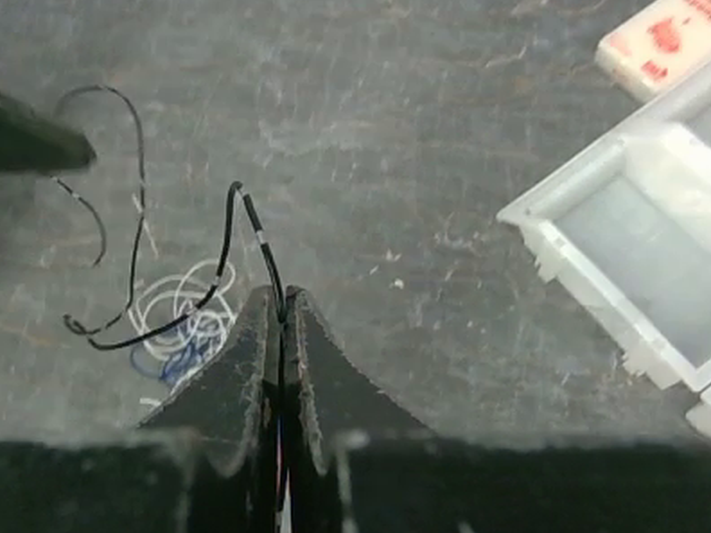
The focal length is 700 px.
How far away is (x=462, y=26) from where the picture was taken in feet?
2.147

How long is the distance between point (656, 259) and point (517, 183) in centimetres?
12.0

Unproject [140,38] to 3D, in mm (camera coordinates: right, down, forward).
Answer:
(-219, -233, 688)

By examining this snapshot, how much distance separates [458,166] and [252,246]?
0.190 meters

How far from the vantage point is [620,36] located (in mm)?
603

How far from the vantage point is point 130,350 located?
57.9 cm

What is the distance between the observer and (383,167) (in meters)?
0.613

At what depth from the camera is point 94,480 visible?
0.033 metres

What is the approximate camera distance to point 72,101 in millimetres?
670

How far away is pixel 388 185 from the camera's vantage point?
607 millimetres

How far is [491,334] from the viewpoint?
55.8cm

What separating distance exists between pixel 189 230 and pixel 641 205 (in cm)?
37.5

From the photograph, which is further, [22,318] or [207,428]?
[22,318]

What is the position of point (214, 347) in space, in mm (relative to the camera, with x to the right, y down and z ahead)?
(-116, 66, 574)

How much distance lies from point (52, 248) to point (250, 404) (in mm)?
592

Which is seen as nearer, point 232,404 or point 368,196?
point 232,404

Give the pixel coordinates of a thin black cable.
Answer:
(272, 268)

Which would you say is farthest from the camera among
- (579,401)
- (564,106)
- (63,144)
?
(564,106)
